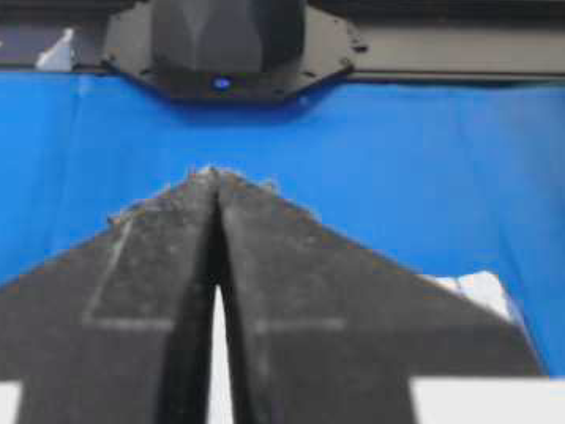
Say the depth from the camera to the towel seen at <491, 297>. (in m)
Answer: 0.097 m or so.
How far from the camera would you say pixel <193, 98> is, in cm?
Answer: Approximately 78.4 cm.
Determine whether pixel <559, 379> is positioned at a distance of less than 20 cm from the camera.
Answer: yes
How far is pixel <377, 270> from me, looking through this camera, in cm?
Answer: I'd estimate 10.9 cm.
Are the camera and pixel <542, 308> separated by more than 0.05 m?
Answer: yes
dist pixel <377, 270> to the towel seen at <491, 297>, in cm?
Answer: Looks like 1.5 cm.
